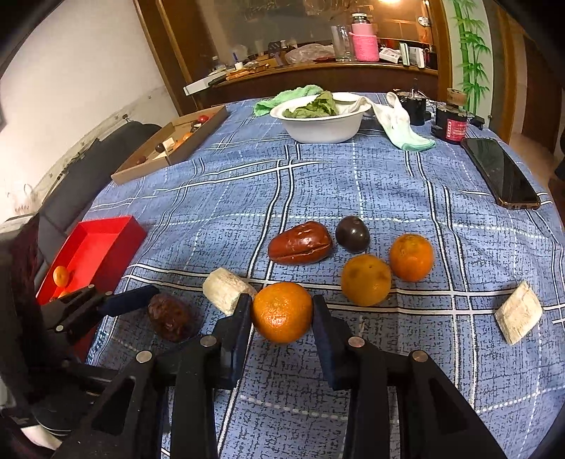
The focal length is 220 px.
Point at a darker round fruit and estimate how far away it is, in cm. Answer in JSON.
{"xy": [352, 233], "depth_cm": 15.1}
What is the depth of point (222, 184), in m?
0.270
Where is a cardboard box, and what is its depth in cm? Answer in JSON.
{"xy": [130, 171], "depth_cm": 36.3}
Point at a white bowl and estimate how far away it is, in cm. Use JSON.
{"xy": [328, 129], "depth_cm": 24.9}
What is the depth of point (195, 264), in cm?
19.3
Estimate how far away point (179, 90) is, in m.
1.065
